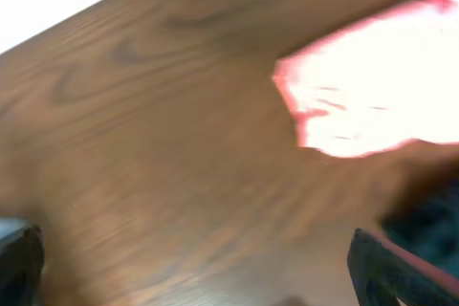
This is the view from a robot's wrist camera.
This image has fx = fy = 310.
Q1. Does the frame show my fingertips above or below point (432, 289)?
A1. Above.

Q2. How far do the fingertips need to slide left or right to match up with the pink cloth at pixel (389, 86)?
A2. Right 18.6 centimeters.

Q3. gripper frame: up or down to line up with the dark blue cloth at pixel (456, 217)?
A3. Down.

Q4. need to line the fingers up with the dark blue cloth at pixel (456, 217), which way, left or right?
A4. Right.

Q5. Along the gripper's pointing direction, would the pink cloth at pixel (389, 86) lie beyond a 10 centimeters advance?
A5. Yes.

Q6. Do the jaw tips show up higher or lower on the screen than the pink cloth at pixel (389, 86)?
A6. Lower.

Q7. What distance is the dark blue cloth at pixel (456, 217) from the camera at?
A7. 27.6 centimeters.

